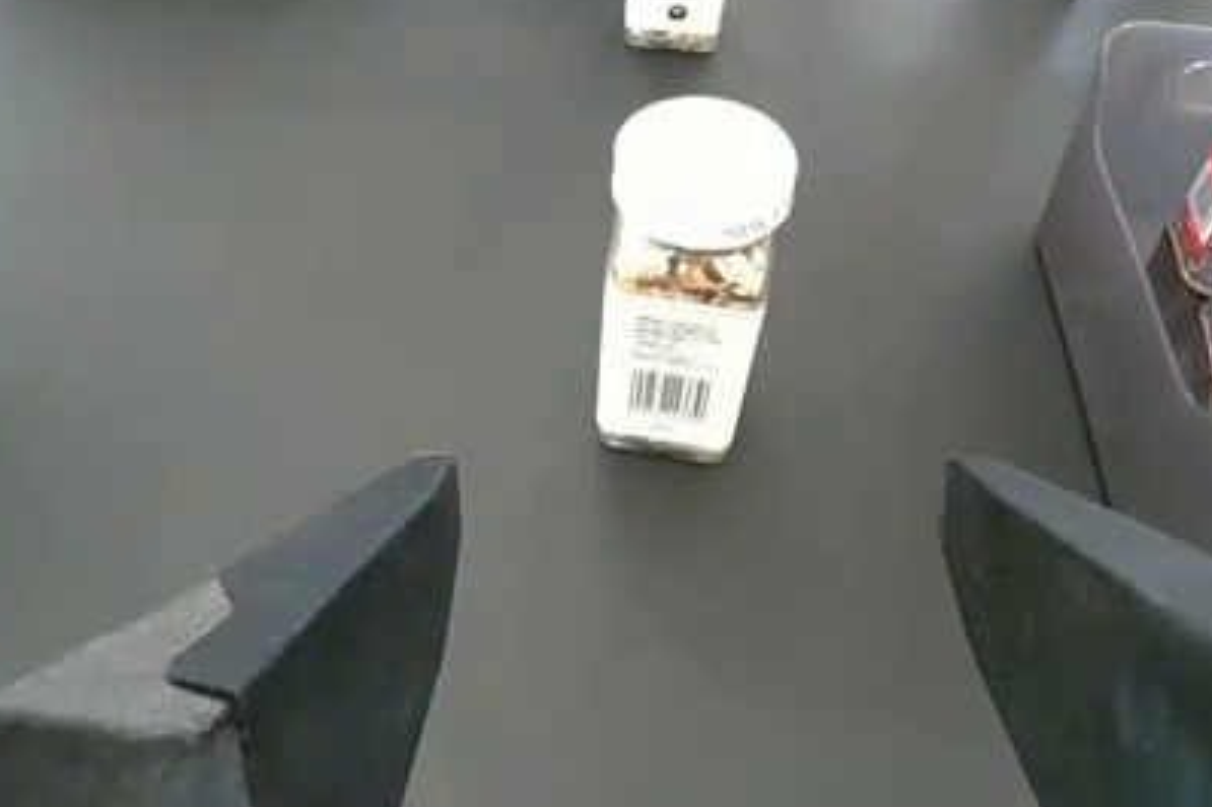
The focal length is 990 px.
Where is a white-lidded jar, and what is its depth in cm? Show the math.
Pixel: (704, 153)
Opposite edges: (607, 271), (768, 285)
Size in the image = sqrt((768 - 607)**2 + (285 - 271)**2) = 162 px
Actual size ~ 4.1 cm
Distance = focal length * actual size / size in the image = 990 * 4.1 / 162 = 25.1 cm
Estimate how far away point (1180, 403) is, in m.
0.275
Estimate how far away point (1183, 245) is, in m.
0.373
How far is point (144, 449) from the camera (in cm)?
30.3
